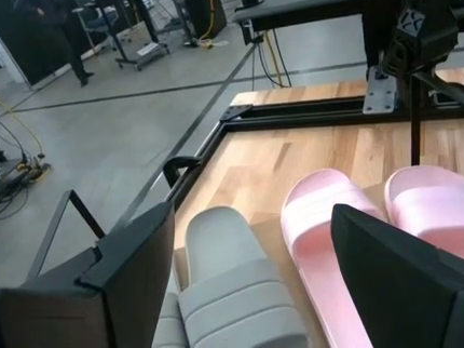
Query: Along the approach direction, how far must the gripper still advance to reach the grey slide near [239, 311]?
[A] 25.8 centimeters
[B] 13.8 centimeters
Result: B
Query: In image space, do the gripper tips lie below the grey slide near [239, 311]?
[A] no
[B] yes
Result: A
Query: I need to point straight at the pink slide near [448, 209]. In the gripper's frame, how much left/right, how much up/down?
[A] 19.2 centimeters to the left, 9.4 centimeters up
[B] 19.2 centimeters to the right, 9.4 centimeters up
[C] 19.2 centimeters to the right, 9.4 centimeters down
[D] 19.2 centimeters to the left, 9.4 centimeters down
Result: C
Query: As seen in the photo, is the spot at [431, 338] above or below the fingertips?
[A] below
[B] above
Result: A
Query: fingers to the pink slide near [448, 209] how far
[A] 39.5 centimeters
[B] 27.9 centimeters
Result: B
